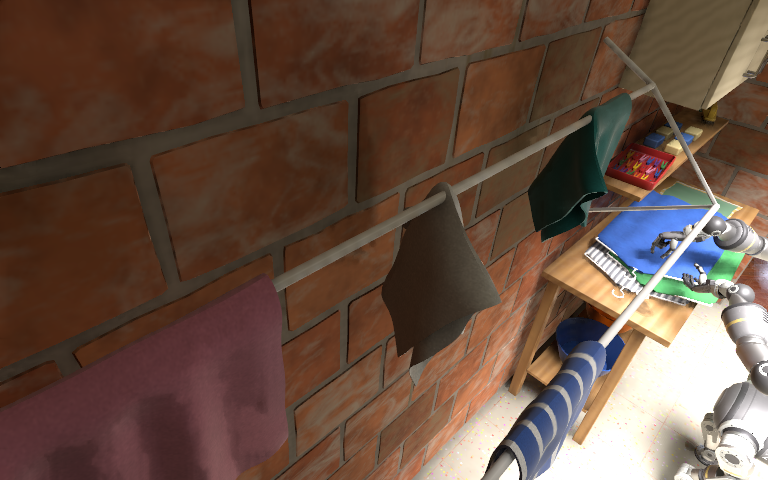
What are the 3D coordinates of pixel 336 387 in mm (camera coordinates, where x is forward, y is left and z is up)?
(1107, 112, -348)

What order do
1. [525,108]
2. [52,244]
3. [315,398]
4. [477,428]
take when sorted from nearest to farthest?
[52,244] → [315,398] → [525,108] → [477,428]

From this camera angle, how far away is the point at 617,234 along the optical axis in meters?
1.986

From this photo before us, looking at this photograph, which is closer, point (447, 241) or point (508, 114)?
point (447, 241)

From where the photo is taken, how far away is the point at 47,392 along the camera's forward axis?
388 mm

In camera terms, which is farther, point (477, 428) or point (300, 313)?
point (477, 428)

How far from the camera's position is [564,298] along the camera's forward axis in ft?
8.053

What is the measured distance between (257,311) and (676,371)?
273.2 cm

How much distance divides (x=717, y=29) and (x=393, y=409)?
140.8 cm

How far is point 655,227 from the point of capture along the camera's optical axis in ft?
6.594

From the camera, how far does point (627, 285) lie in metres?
1.805

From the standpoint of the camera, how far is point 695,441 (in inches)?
86.81

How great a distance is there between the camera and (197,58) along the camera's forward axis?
1.692ft

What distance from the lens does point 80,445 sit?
0.405m

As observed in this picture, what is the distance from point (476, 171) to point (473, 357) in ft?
3.038

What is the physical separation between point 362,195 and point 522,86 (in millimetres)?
501

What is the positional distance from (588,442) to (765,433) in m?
0.701

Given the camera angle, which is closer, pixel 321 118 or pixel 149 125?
pixel 149 125

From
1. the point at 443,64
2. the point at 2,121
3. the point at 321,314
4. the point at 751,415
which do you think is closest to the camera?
the point at 2,121

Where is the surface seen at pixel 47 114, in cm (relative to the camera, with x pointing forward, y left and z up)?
(44.1, 31.6, 11.8)

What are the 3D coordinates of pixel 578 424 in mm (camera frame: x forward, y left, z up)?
(2237, -927, -879)

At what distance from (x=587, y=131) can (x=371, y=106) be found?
512 mm

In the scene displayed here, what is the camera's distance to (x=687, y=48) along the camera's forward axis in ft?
4.382
